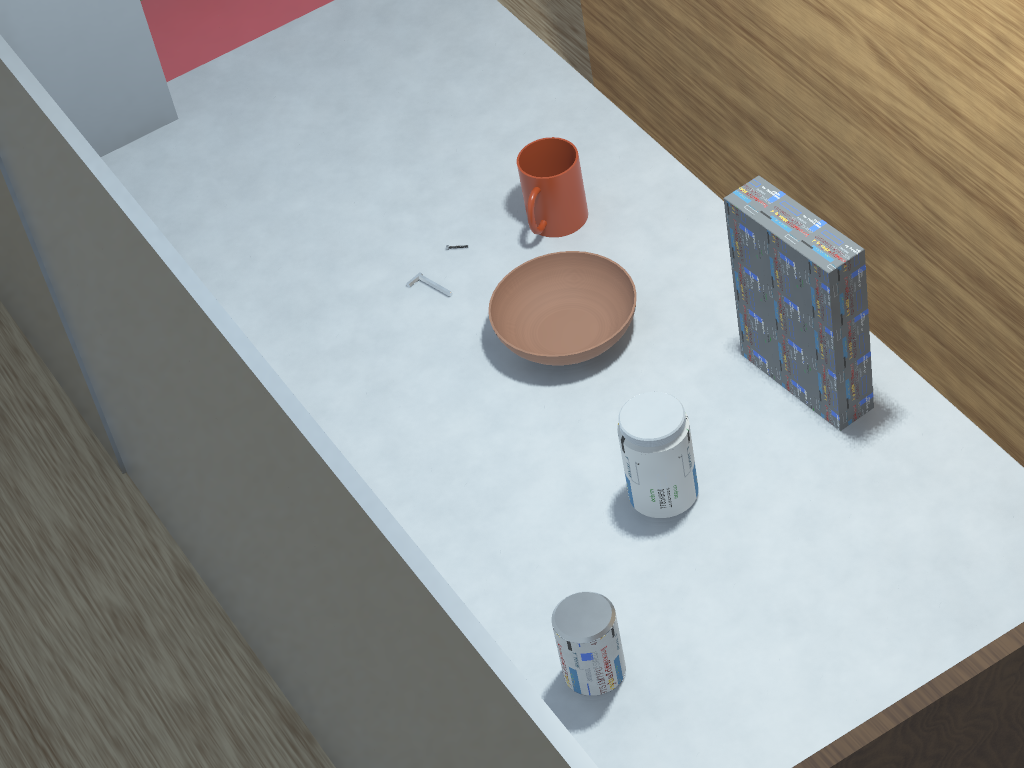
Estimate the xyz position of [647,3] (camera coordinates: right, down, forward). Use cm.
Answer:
(21.9, -61.4, 384.6)

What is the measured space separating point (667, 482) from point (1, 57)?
3.349ft

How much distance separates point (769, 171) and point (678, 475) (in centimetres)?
98.6

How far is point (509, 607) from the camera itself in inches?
113.63

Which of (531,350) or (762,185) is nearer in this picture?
(762,185)

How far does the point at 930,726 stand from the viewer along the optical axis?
2.114 metres

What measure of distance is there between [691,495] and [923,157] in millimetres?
666

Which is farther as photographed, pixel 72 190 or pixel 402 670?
pixel 72 190

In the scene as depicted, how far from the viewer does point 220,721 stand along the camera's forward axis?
3621 mm

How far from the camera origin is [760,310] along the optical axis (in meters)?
3.003

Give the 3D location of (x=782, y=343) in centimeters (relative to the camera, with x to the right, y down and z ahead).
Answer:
(34.0, -5.1, 300.2)

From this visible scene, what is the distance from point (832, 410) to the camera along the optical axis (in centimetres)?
298.7

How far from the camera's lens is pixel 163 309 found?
2.913 m

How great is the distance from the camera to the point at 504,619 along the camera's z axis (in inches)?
113.17

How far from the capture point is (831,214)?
3.628 metres

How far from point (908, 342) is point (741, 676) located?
99.3 cm

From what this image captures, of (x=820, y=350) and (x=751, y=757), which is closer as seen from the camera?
(x=751, y=757)
